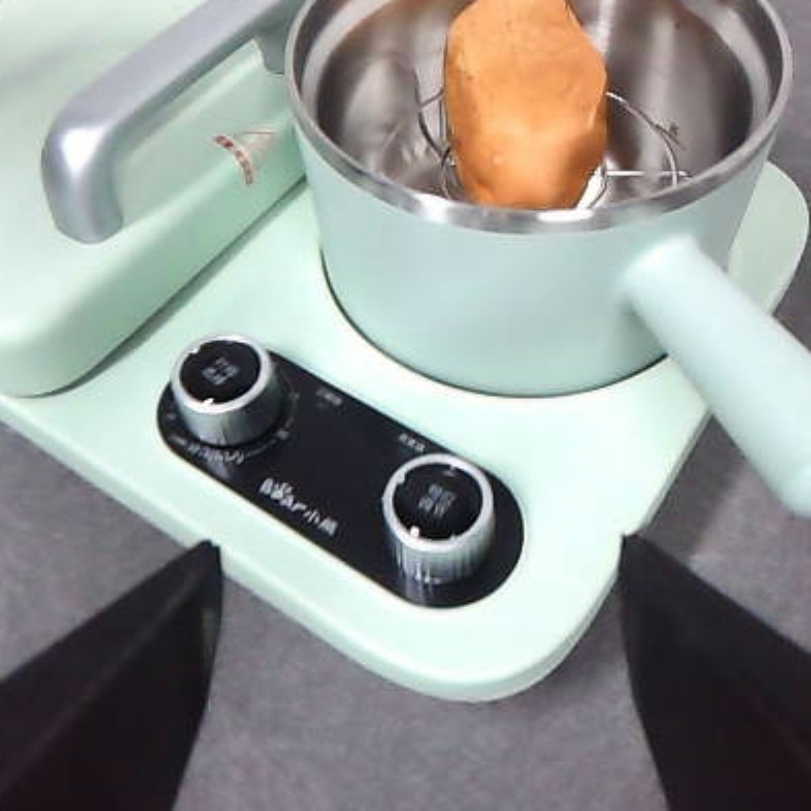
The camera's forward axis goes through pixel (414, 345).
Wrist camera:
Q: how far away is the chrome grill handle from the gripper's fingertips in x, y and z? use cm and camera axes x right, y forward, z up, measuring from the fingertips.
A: (-8.6, 19.7, 12.6)
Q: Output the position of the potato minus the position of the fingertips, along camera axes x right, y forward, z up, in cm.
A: (3.3, 16.7, 11.0)
